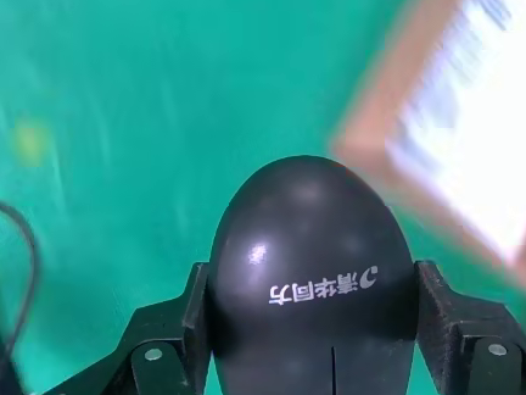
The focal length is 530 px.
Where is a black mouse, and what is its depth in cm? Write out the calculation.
Position in the image: (314, 338)
Edges: (211, 320), (417, 320)
Size in pixels = 417 - 211 = 206 px
Actual size ~ 5.7 cm
Distance = focal length * actual size / size in pixels = 530 * 5.7 / 206 = 14.7 cm
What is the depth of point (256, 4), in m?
0.22
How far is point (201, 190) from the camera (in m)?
0.23
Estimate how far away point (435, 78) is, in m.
0.26
